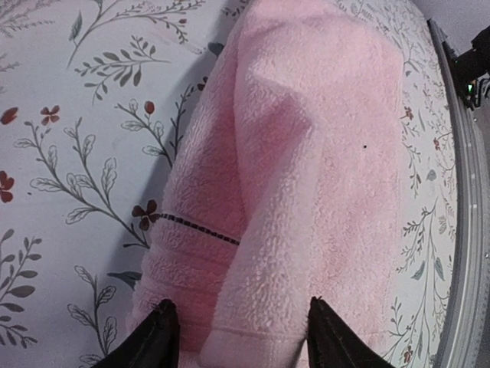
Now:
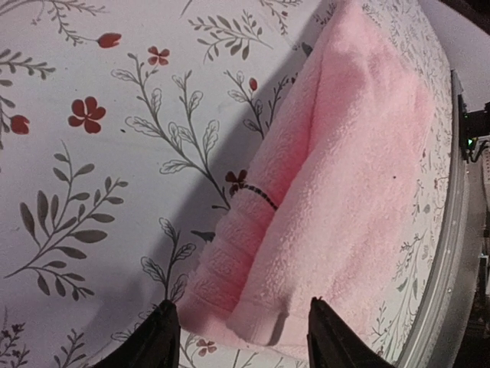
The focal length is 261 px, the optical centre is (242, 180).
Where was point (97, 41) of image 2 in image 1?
[1, 120]
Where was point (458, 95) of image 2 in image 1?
[443, 42]
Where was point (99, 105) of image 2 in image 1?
[8, 176]
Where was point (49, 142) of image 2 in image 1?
out of view
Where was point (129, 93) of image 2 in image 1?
[29, 158]
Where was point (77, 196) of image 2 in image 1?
[6, 258]
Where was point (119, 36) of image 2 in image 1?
[16, 109]
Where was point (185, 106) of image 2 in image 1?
[79, 153]
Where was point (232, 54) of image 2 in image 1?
[122, 85]
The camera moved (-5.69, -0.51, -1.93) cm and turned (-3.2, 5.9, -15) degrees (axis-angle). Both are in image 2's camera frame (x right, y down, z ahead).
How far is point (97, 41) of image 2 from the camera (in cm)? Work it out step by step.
Same point in image 1: (1, 120)
Lens distortion: too large to triangulate
Estimated depth ~ 9.9 cm
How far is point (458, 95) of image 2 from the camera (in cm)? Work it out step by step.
Same point in image 1: (443, 42)
Lens distortion: too large to triangulate
Estimated depth ~ 49.3 cm
